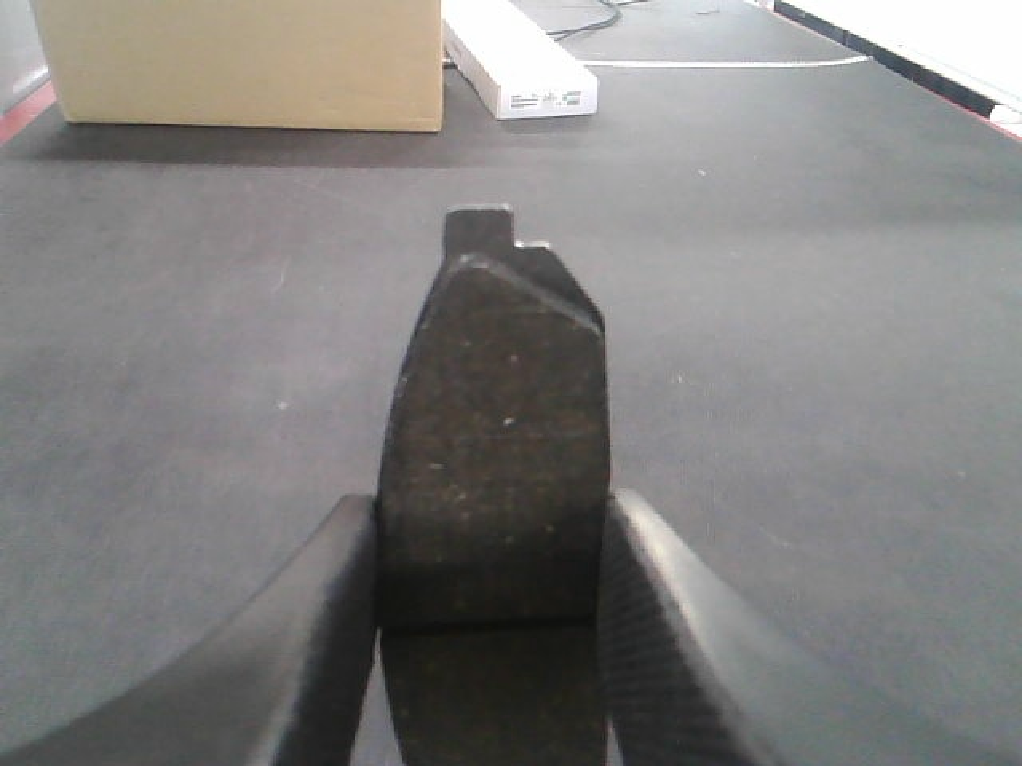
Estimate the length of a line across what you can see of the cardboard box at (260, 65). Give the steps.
Real size ≈ 44.1 cm
Edges: (50, 65), (441, 65)
Size in pixels = 441 - 50 = 391 px
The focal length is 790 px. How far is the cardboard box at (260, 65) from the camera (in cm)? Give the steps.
Depth = focal length × real size / size in pixels = 790 × 44.1 / 391 = 89.1 cm
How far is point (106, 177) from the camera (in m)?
0.816
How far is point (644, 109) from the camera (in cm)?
107.9
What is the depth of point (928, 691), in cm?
35.9
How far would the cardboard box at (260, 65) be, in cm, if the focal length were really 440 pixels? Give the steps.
Depth = focal length × real size / size in pixels = 440 × 44.1 / 391 = 49.6 cm
